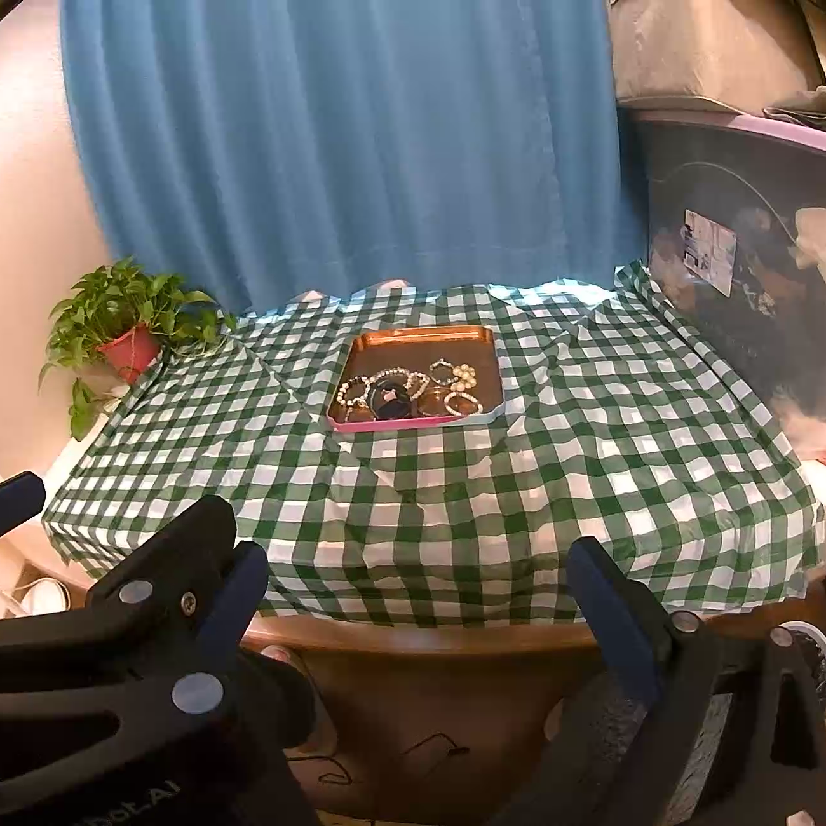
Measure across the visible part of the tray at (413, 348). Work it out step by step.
Real size ≈ 26.4 cm
Edge pixels: (336, 383), (499, 372)
Size in the image = √((499 − 336)² + (383 − 372)²) = 163 px
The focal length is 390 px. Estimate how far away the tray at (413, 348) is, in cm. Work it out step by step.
Depth = focal length × real size ÷ size in the image = 390 × 26.4 ÷ 163 = 63.2 cm
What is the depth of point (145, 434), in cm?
61.8
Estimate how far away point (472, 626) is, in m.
0.46
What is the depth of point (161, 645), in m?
0.05
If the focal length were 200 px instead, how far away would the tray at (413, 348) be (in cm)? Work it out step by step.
Depth = focal length × real size ÷ size in the image = 200 × 26.4 ÷ 163 = 32.4 cm
